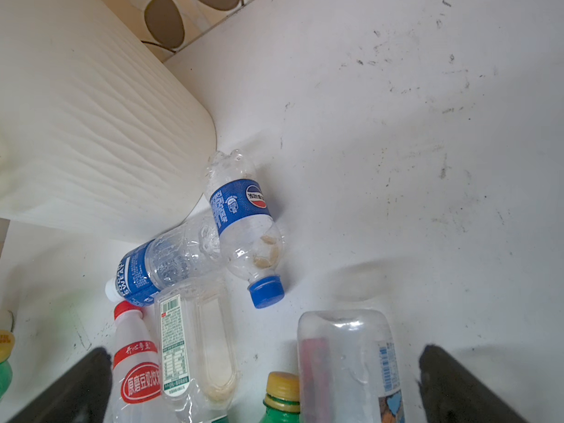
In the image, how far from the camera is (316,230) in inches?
12.54

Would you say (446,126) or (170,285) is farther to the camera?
(170,285)

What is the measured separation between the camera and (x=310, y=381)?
22.5 centimetres

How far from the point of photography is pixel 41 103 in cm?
22.2

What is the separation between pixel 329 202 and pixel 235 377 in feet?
0.610

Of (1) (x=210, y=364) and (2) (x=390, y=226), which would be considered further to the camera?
(1) (x=210, y=364)

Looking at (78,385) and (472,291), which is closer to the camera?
(78,385)

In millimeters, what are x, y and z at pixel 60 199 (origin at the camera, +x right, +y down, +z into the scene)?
(-207, -10, 275)

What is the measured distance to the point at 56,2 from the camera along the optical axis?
22.5cm

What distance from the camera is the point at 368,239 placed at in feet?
0.960

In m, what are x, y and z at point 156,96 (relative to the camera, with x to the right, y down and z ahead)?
(-0.137, -0.117, 0.322)

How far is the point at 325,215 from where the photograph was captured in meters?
0.318

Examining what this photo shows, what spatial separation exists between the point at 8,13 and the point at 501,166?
383 millimetres

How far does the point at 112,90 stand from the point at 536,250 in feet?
1.192

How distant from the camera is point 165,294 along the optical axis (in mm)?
312

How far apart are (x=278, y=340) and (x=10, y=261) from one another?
628 mm

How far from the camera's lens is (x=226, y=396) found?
0.963 feet
